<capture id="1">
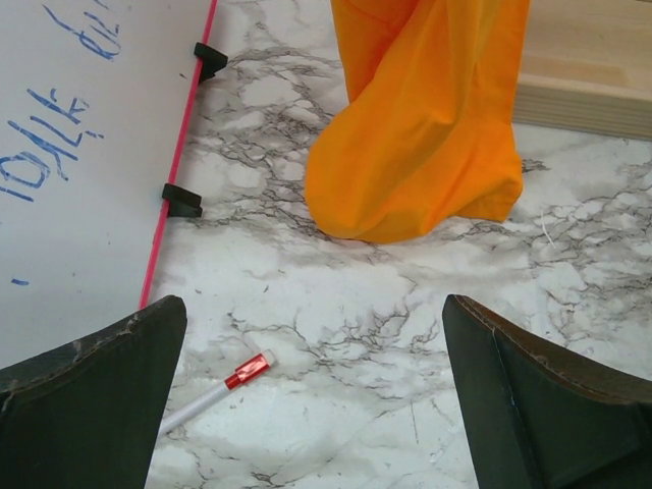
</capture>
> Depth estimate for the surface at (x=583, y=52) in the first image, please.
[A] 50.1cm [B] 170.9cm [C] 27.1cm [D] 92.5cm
[A]
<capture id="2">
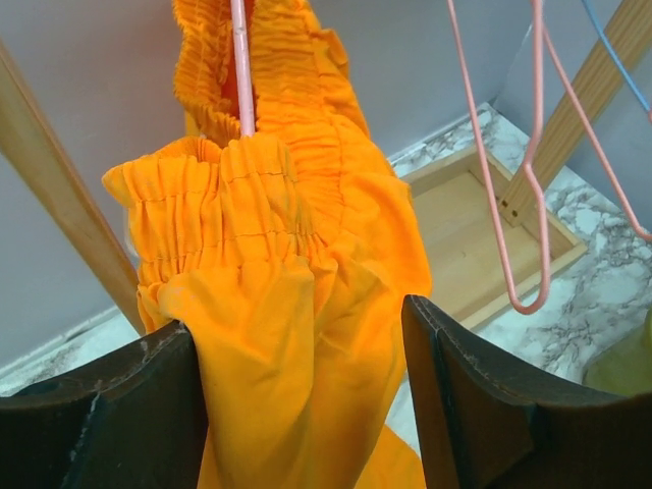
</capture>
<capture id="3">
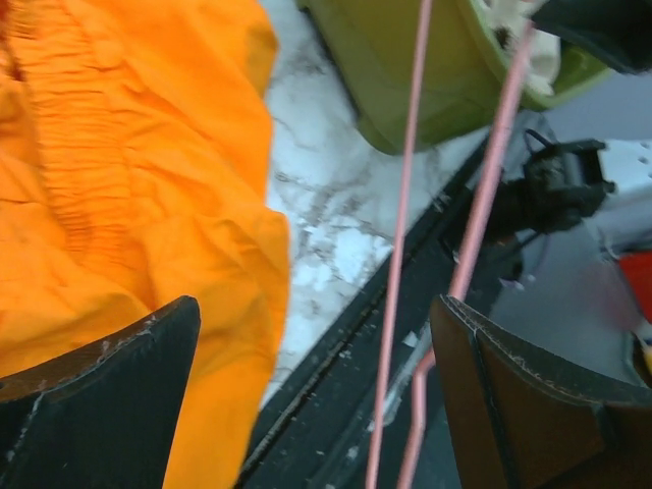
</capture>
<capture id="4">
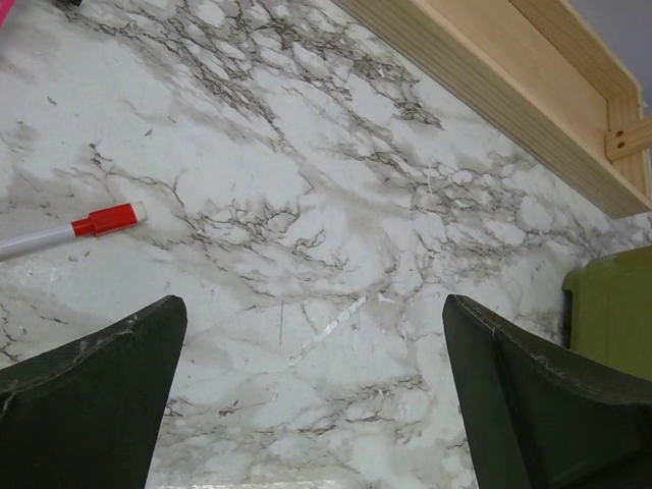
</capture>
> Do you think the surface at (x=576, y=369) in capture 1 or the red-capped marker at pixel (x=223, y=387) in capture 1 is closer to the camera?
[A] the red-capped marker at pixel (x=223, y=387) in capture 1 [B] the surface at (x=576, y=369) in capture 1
[B]
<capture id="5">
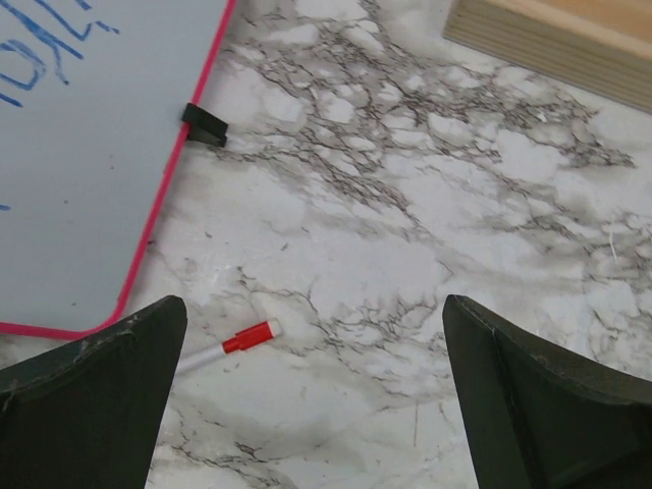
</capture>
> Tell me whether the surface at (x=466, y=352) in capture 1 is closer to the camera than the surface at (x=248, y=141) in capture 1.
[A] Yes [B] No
[A]
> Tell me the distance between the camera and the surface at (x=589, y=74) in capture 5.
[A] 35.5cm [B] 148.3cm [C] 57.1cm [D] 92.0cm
[A]
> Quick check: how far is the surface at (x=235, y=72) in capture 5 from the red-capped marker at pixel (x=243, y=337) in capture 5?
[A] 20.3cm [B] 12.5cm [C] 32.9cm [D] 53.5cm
[A]
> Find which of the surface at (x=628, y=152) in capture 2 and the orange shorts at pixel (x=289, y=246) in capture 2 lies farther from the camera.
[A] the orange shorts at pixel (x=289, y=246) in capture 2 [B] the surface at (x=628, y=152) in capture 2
[B]
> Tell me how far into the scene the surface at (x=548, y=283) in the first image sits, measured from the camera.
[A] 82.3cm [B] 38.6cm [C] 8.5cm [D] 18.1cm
[B]
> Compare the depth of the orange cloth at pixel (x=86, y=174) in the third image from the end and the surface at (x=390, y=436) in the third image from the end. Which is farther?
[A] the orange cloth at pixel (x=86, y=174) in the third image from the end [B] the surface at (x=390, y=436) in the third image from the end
[B]
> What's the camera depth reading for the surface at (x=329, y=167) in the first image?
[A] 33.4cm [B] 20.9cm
[A]
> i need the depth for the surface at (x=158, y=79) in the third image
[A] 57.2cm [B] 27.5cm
[B]
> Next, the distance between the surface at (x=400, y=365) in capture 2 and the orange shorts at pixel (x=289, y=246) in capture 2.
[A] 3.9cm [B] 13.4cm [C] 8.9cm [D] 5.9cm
[D]
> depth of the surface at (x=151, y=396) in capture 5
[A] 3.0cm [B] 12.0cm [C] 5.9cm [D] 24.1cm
[B]
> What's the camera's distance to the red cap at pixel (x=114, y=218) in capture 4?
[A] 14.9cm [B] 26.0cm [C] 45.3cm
[B]
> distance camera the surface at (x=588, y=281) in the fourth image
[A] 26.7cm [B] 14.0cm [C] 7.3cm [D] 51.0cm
[D]
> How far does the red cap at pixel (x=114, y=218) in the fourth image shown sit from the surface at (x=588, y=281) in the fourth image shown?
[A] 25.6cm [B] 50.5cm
[B]
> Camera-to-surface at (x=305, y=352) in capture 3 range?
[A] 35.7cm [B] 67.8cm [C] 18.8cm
[A]
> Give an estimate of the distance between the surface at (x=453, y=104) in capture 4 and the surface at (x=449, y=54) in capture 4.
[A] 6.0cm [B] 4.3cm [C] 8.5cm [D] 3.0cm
[A]
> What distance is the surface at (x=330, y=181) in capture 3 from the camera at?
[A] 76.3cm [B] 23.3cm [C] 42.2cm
[C]
